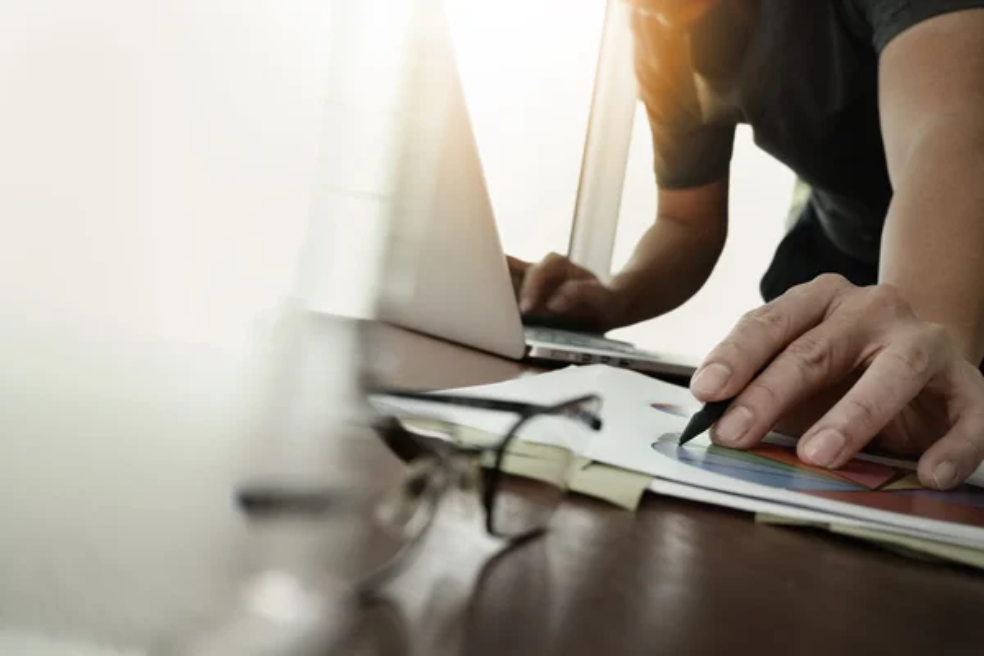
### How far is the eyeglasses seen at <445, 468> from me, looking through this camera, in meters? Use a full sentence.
The eyeglasses seen at <445, 468> lies at roughly 0.433m from the camera.

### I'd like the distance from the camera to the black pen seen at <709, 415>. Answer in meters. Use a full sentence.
In this image, the depth of the black pen seen at <709, 415> is roughly 0.622m.

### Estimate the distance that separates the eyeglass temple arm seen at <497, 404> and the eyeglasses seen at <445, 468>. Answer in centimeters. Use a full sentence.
The direct distance between the eyeglass temple arm seen at <497, 404> and the eyeglasses seen at <445, 468> works out to 12.1cm.

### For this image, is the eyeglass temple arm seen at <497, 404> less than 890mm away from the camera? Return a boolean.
true

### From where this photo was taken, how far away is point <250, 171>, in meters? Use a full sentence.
The z-distance from the camera to point <250, 171> is 0.431m.

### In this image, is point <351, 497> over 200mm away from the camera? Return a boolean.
true

